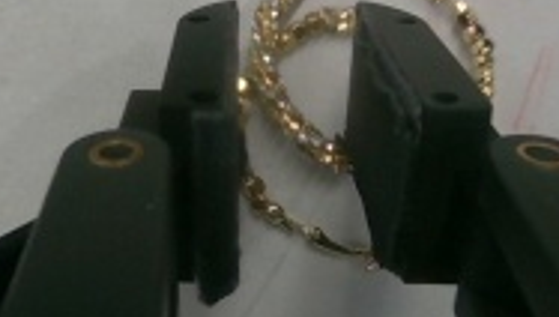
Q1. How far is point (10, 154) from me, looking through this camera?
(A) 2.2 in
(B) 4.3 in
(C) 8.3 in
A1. B

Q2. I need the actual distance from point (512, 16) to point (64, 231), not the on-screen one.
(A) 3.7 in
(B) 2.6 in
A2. A

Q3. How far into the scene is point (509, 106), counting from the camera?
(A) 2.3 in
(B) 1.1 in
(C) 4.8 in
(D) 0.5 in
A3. C

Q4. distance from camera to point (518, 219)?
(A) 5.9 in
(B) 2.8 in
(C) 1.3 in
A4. B

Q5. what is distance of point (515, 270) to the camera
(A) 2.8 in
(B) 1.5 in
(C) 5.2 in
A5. A

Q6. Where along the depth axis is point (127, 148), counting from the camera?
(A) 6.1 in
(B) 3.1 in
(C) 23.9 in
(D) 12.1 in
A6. B

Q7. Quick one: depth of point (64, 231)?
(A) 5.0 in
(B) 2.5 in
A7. B

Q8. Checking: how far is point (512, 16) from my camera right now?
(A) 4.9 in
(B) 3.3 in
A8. A

